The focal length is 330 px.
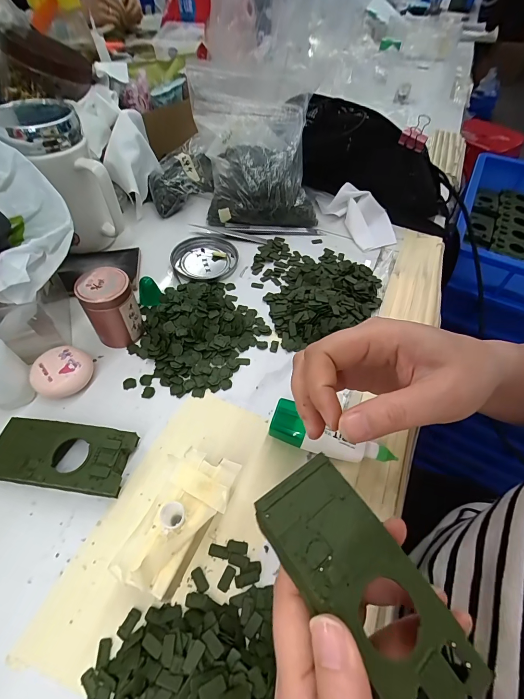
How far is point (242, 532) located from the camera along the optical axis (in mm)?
236

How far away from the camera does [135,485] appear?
0.252 m

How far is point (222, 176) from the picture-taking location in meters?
0.431

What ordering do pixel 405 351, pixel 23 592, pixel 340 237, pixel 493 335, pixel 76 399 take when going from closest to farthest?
pixel 405 351
pixel 23 592
pixel 76 399
pixel 340 237
pixel 493 335

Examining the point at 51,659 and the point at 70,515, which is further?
the point at 70,515

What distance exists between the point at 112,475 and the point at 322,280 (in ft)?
0.938

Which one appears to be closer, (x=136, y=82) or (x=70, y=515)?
(x=70, y=515)

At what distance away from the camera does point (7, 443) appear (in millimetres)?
253

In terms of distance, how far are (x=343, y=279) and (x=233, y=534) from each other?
28.4 centimetres

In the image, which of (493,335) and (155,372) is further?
(493,335)

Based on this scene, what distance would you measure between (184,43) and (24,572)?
112.3 cm

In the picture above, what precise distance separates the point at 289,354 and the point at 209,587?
0.197 m

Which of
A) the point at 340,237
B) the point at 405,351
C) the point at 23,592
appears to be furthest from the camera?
the point at 340,237

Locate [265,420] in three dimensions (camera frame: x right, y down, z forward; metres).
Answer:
(0.003, 0.061, 0.288)

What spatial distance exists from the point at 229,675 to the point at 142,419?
17.7 centimetres

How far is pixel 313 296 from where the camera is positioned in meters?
0.362

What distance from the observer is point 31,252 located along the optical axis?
0.873ft

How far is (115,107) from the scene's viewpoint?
432 mm

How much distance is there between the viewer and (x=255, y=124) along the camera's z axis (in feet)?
1.420

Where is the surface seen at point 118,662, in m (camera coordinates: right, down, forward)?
(-0.082, 0.179, 0.190)

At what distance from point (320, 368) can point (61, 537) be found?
21.5 centimetres

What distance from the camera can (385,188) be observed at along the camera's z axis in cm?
46.8

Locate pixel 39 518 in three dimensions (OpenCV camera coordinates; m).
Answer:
(-0.158, 0.120, 0.237)
